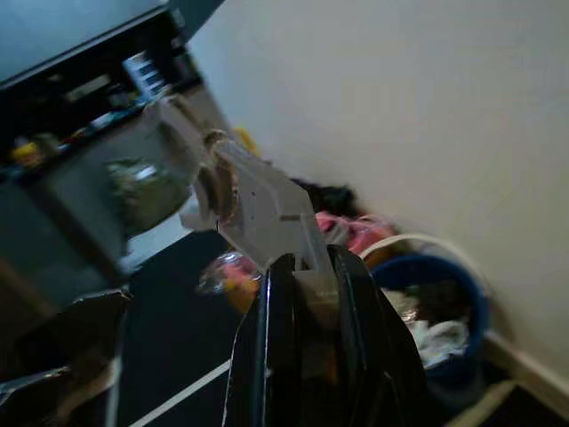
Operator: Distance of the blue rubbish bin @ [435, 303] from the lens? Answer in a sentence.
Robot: The camera is separated from the blue rubbish bin @ [435, 303] by 82.1 cm.
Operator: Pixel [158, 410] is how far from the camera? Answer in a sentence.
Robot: The depth of pixel [158, 410] is 124.0 cm.
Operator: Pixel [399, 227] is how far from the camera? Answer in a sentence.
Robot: From the viewpoint of this photo, pixel [399, 227] is 98.6 cm away.
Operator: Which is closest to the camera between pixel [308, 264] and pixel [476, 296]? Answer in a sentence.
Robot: Of pixel [308, 264] and pixel [476, 296], the one in front from the camera's view is pixel [308, 264].
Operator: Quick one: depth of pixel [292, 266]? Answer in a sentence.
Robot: The camera sees pixel [292, 266] at a depth of 9.6 cm.
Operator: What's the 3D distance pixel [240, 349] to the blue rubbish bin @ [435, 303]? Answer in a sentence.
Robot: distance from pixel [240, 349] to the blue rubbish bin @ [435, 303] is roughly 83.8 cm
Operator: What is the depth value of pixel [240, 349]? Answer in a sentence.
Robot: Relative to the camera, pixel [240, 349] sits at a depth of 8.3 cm.
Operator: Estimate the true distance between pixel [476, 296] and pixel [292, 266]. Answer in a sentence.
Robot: From pixel [476, 296] to pixel [292, 266] it is 79.3 cm.
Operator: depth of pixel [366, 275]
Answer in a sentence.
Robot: The range from the camera to pixel [366, 275] is 8.6 cm.
